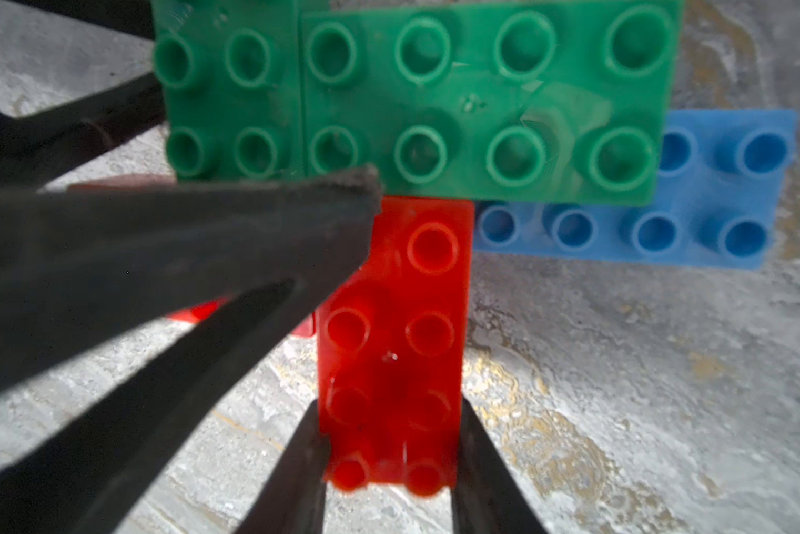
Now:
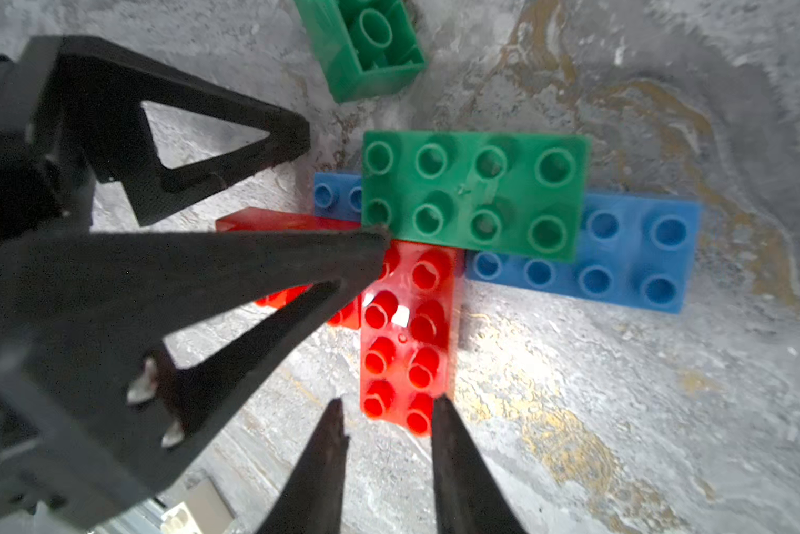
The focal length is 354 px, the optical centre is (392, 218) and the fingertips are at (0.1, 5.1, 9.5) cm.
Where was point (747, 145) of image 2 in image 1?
[795, 69]
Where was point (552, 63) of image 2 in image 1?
out of view
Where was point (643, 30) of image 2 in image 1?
out of view
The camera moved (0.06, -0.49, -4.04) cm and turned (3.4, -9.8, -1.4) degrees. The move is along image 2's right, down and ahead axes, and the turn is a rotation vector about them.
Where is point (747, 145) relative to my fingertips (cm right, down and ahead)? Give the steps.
In image 1: (795, 69)
Lens distortion: small
Corrected for the turn = (795, 69) rotated by (-3.4, 9.8, 1.4) degrees = (959, 71)
Disparity in x = 959 - 747 = 212 px
Pixels from centre = 959 - 392 = 567 px
Depth = (focal length * move right - pixels from centre * move ahead) / disparity = (354 * 0.06 - 567 * (-4.04)) / 212 = (21.24 - (-2290.68)) / 212 = 2311.92 / 212 = 10.9 cm
Right of the camera: about 11.0 cm
Down from the camera: about -2.1 cm
Offset = (right, down, depth) - fingertips = (11.0, -2.1, 10.9) - (0.1, 5.1, 9.5) = (10.9, -7.2, 1.4) cm
If I closed now, would that point be between the fingertips? no
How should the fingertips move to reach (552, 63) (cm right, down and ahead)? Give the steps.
In image 1: out of view, so can't triangulate
Depth by eye: about 12.4 cm
Right of the camera: about 5.6 cm
Down from the camera: about -5.1 cm
Offset = (right, down, depth) - fingertips = (5.6, -5.1, 12.4) - (0.1, 5.1, 9.5) = (5.5, -10.2, 2.9) cm
If I closed now, would that point be between the fingertips? no
